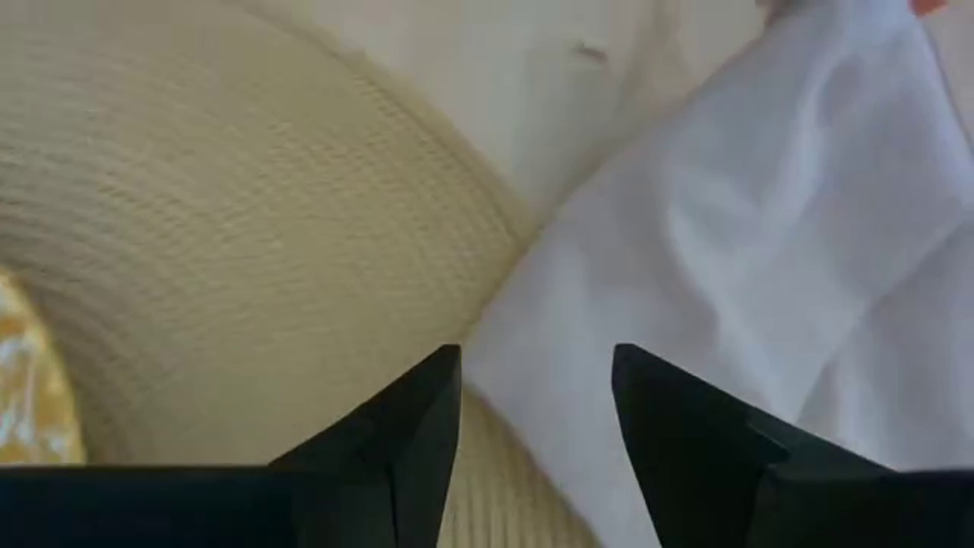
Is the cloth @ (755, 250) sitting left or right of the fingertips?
Should be right.
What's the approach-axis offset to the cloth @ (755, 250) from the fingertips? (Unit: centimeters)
I'd say 7.4 cm.
